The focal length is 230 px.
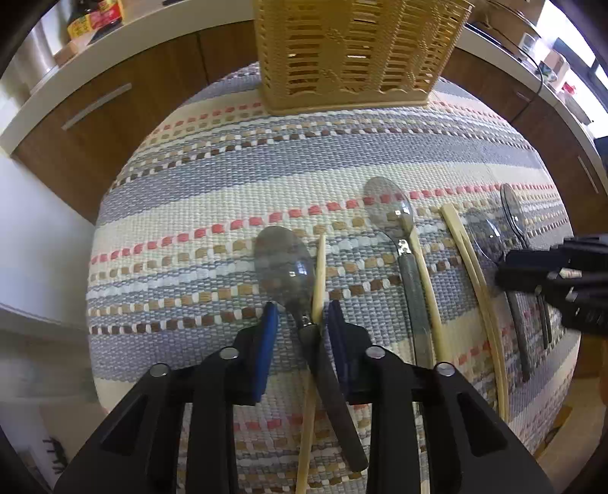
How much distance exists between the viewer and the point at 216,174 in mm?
159

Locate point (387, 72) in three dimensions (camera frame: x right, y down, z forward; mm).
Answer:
(74, -160, 152)

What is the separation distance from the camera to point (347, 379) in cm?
7.2

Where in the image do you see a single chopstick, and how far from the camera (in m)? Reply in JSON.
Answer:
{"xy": [426, 289], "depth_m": 0.135}

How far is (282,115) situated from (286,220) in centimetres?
10.6

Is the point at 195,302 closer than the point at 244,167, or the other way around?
the point at 195,302

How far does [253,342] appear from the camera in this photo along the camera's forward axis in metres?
0.087

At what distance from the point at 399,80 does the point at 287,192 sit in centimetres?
15.8

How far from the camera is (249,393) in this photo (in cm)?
6.6

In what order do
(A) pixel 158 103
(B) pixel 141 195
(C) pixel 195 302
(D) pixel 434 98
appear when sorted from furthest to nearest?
(A) pixel 158 103 → (D) pixel 434 98 → (B) pixel 141 195 → (C) pixel 195 302

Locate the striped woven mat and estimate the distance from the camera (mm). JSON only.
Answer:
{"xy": [190, 213], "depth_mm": 149}

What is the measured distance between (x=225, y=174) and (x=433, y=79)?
228mm

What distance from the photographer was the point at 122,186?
0.506 feet

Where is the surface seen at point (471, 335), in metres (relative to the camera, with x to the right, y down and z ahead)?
(0.121, 0.060, 0.128)

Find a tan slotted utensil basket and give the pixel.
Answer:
(353, 53)

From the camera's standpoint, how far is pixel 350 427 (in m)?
0.103

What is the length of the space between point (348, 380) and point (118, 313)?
15.6 centimetres

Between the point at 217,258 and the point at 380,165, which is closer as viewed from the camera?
the point at 217,258

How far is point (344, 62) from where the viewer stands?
13.8 centimetres

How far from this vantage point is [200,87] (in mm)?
248
